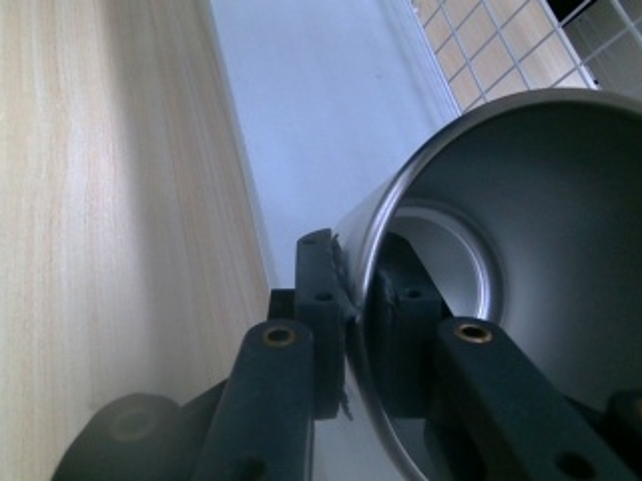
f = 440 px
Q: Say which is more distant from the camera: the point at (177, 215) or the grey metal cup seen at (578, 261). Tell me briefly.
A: The point at (177, 215) sits farther back.
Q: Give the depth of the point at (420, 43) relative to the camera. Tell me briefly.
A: Roughly 0.296 m from the viewpoint.
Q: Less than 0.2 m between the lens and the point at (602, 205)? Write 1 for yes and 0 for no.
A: 1
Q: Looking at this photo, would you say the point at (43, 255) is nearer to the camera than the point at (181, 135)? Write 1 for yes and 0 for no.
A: 1
